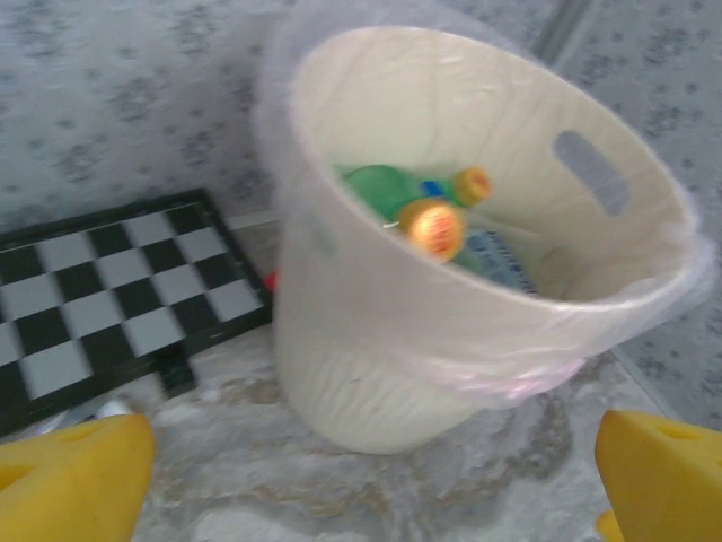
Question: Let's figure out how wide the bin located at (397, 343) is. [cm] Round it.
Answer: 28 centimeters.

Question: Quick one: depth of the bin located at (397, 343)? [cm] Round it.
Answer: 24 centimeters.

